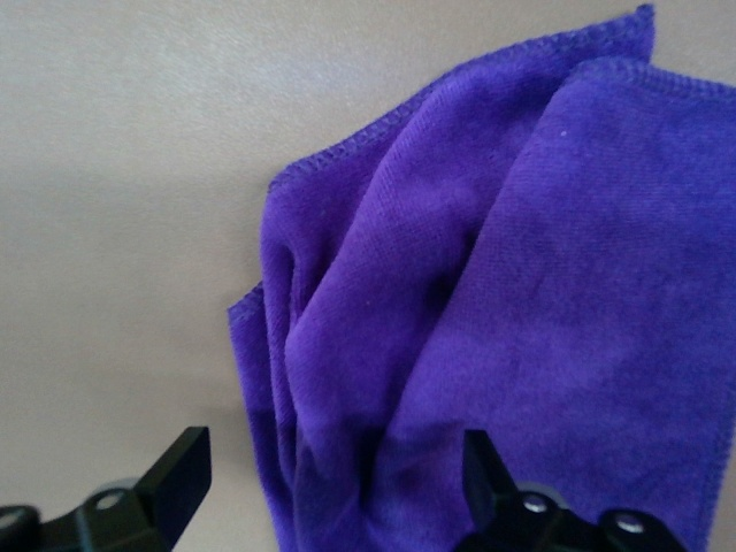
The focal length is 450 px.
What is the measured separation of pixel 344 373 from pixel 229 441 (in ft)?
0.23

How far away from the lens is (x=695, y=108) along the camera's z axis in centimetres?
13.1

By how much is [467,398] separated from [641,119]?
0.10 meters

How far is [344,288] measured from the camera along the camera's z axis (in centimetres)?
13.5

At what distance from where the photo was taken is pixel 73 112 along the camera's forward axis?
0.15 metres

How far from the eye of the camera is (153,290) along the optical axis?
165 millimetres

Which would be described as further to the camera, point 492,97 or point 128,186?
point 128,186

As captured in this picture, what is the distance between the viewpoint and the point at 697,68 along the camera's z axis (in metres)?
0.13

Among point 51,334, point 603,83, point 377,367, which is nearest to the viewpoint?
point 603,83

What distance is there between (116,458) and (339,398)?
110 mm

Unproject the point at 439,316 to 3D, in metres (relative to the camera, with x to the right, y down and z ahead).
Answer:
(0.022, 0.012, 0.142)

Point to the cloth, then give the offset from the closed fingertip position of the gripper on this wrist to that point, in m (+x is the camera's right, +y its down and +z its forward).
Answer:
(518, 322), offset (0.056, -0.046, -0.027)

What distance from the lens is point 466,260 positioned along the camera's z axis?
0.457ft

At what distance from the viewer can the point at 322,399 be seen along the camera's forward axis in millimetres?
141

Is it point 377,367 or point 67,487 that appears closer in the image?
point 377,367

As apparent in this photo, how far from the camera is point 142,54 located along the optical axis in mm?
145

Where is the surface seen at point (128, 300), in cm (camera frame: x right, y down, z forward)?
(-9.1, 0.9, 16.6)

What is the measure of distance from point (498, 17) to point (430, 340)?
10.2 cm
